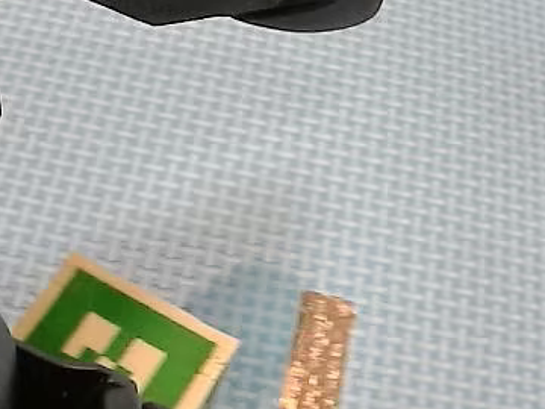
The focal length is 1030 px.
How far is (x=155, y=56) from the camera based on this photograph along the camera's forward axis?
243 mm

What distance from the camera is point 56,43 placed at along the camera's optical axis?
0.24 m

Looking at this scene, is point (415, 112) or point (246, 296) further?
point (415, 112)

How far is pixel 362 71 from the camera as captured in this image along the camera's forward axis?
0.830 ft

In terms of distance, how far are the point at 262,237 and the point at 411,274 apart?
3.3 cm

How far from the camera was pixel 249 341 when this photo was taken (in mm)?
204

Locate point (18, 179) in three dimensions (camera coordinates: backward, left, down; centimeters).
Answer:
(-21.6, 5.4, -0.6)

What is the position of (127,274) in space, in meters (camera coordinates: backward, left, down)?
(-0.207, 0.029, 0.014)

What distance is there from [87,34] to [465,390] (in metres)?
0.12

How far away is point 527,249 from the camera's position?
23.1cm

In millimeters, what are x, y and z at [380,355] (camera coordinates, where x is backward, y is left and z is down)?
(-208, -22, 31)

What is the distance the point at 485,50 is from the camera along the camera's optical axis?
0.27 meters

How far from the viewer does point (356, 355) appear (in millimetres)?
206

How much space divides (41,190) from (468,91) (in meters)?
0.11

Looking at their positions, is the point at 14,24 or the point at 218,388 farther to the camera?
the point at 14,24

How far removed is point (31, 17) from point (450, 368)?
130 millimetres

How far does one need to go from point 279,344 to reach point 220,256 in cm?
2.3

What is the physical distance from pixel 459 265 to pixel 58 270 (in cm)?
8.7

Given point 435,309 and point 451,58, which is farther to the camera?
point 451,58

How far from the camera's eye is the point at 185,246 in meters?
0.21

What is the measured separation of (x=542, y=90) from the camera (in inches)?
10.34
